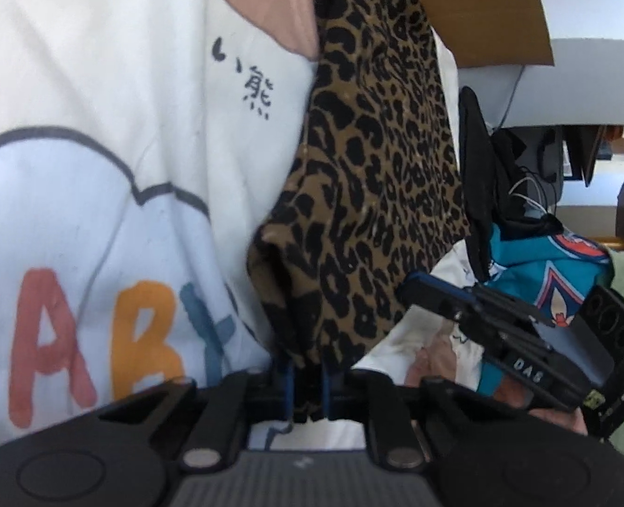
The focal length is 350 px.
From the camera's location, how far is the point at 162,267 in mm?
108

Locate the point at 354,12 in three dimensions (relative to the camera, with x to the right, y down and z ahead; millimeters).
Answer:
(28, -151, 182)

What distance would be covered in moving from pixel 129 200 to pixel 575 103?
0.692 metres

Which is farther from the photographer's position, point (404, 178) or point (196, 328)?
point (404, 178)

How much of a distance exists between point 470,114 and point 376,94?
13.91 inches

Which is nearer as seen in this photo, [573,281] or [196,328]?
[196,328]

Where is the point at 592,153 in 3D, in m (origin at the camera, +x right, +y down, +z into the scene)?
(0.763, -0.287, 0.705)

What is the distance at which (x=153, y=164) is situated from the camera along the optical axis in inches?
4.19

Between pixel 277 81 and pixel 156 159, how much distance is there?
0.277 ft

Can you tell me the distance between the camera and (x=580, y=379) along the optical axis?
0.157 metres

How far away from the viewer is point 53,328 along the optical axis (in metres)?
0.077

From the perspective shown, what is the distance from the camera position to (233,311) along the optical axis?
129mm

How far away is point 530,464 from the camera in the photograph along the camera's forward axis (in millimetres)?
53

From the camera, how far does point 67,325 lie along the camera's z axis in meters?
0.080

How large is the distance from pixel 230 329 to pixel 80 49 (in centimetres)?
11.4

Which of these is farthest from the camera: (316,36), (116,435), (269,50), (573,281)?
(573,281)

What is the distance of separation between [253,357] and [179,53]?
0.124m

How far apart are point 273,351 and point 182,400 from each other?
67mm

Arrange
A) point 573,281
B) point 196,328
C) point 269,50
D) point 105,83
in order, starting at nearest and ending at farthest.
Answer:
1. point 105,83
2. point 196,328
3. point 269,50
4. point 573,281

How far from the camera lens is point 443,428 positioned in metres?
0.075

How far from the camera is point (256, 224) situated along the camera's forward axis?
14.8 centimetres

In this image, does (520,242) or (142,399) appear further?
(520,242)

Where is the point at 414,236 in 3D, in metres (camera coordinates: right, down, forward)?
(0.088, -0.015, 0.297)
